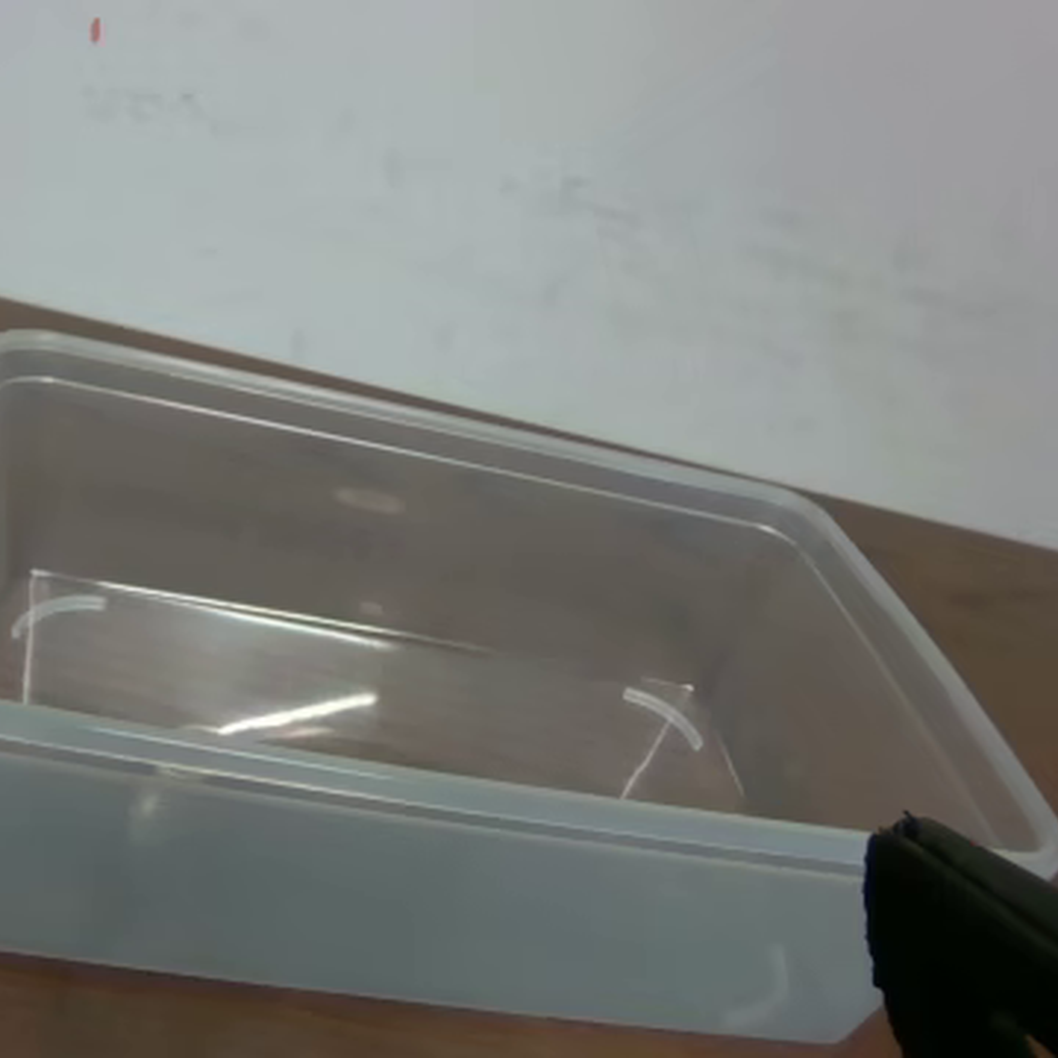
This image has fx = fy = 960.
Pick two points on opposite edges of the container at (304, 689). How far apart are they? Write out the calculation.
Actual size ≈ 19.5 cm
Edge pixels: (358, 992), (440, 416)
Size in pixels = √((440 - 358)² + (992 - 416)²) = 582 px
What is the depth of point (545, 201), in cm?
54.8
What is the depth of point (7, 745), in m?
0.198
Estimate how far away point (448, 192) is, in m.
0.548
